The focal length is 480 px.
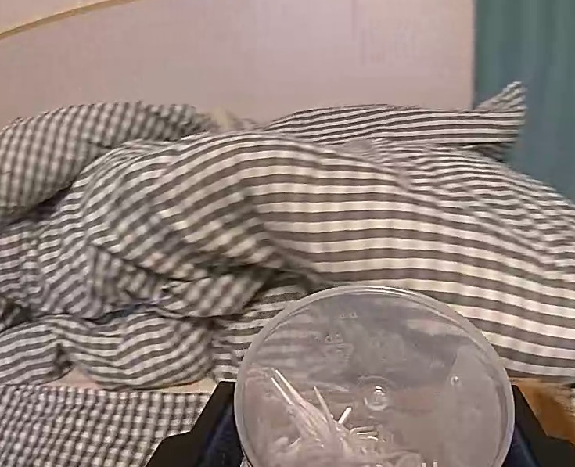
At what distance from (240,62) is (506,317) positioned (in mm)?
1157

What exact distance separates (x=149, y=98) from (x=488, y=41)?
1017 millimetres

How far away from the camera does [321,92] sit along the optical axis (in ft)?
4.408

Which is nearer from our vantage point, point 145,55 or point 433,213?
point 433,213

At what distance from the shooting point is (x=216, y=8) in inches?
49.84

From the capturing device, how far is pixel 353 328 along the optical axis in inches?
4.43

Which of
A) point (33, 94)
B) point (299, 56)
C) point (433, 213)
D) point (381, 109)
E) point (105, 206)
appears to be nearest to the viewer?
point (433, 213)

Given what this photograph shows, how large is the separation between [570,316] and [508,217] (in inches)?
5.17

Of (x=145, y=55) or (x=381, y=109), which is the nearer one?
(x=381, y=109)

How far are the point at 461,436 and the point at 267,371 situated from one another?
4.7 cm

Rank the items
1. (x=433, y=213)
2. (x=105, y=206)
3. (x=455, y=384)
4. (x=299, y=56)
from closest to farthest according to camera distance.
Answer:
(x=455, y=384) → (x=433, y=213) → (x=105, y=206) → (x=299, y=56)

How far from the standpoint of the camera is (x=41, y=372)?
2.191 ft

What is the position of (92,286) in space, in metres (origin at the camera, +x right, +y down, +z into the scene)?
(-0.266, 0.067, 0.616)

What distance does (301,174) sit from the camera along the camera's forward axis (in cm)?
46.6

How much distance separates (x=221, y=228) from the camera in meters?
0.527

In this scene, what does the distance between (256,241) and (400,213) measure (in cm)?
17.4

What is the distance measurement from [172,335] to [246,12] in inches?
38.73

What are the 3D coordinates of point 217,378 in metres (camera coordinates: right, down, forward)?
(-0.101, 0.198, 0.650)

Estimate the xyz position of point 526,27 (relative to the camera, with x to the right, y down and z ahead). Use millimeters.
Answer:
(683, -633, 1227)

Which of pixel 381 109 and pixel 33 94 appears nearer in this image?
pixel 381 109

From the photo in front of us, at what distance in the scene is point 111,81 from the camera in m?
1.380

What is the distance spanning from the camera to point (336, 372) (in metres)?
0.109

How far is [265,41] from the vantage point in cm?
129.4
